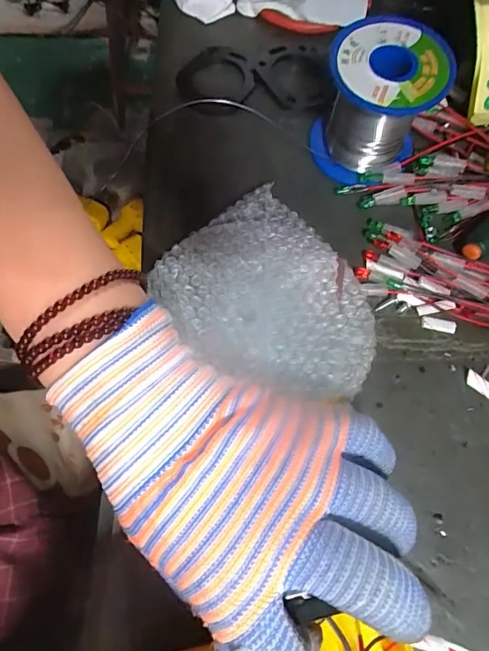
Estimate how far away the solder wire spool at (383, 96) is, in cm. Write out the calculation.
Edges: (381, 15), (381, 171)
Physical size ≈ 9.2 cm
Size in pixels = 171 - 15 = 156 px
Focal length ≈ 430 px
Depth = focal length · physical size / size in pixels = 430 · 9.2 / 156 = 25.4 cm
